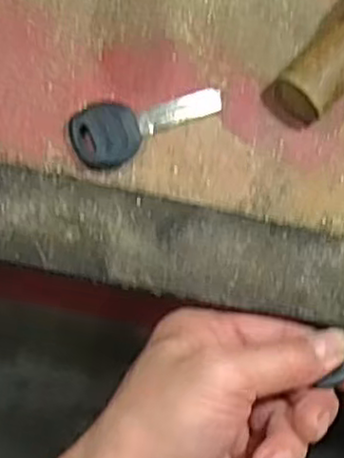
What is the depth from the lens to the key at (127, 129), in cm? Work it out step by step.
Opposite edges: (81, 163), (217, 89)
Actual size parallel to the image plane ≈ 6.8 cm
Size in the image = √((217 − 81)² + (163 − 89)²) = 155 px
Focal length ≈ 710 px
Depth = focal length × actual size ÷ size in the image = 710 × 6.8 ÷ 155 = 31.1 cm
